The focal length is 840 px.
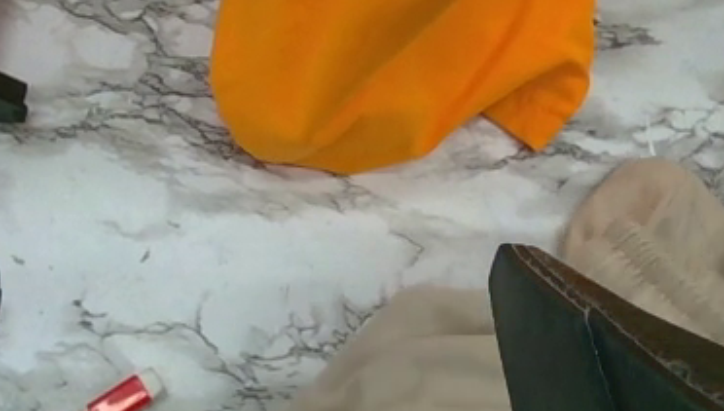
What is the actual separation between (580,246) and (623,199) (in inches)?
1.43

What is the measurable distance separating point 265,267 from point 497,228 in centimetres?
11.4

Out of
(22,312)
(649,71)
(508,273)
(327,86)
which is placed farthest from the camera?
(649,71)

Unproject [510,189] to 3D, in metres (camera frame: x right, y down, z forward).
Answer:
(0.072, -0.008, 0.423)

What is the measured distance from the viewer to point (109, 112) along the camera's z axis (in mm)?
397

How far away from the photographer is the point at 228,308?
372mm

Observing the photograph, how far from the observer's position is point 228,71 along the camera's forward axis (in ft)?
1.184

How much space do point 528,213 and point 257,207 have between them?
0.434ft

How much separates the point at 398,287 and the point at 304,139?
9.0cm

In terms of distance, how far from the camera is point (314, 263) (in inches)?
15.25

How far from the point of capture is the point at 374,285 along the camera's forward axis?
1.277 feet

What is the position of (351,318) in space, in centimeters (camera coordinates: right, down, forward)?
(-0.6, 5.0, 38.1)

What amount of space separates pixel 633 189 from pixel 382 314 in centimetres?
15.5

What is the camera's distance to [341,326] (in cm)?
37.9

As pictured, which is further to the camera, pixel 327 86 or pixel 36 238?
pixel 36 238

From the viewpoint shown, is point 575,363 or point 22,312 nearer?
point 575,363

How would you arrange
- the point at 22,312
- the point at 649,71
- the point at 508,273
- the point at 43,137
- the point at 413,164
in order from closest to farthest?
the point at 508,273, the point at 22,312, the point at 43,137, the point at 413,164, the point at 649,71

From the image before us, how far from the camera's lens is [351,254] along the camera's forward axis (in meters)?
0.393

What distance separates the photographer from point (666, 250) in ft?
1.286

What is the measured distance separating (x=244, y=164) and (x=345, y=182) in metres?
0.049

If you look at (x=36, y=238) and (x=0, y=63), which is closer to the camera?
(x=36, y=238)

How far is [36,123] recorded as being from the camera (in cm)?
38.6

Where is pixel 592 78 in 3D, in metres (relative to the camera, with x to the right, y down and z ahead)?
(0.123, -0.068, 0.459)
